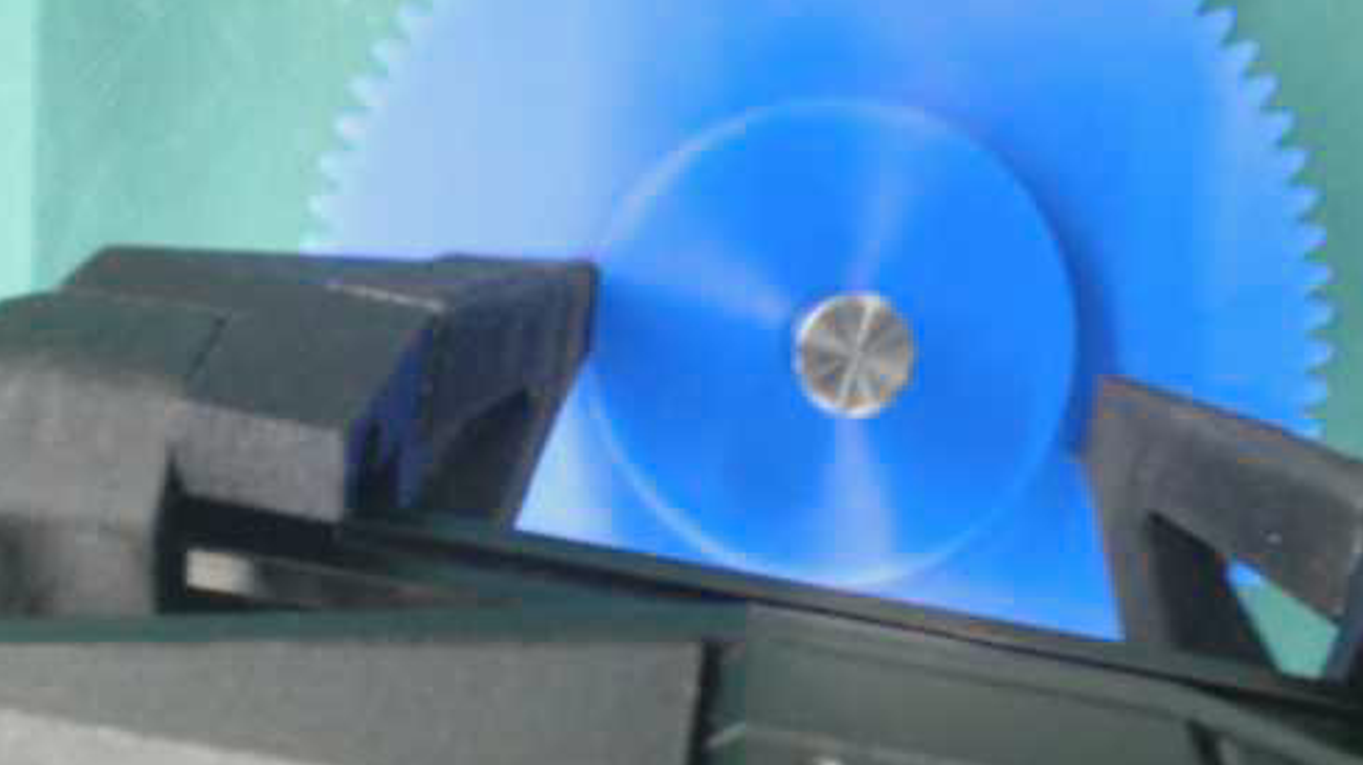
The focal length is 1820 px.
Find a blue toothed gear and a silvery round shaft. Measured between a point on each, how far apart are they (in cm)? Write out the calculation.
Blue toothed gear: at (828, 46), depth ≈ 17.3 cm
Silvery round shaft: at (850, 350), depth ≈ 17.5 cm
Gap in the image plane ≈ 2.9 cm
Depth gap = 17.5 - 17.3 = 0.2 cm
Total distance = √(gap in the image plane² + depth gap²) = √(2.9² + 0.2²) = 2.9 cm
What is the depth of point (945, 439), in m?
0.18
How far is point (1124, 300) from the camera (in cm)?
17.8
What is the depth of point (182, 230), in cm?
23.3
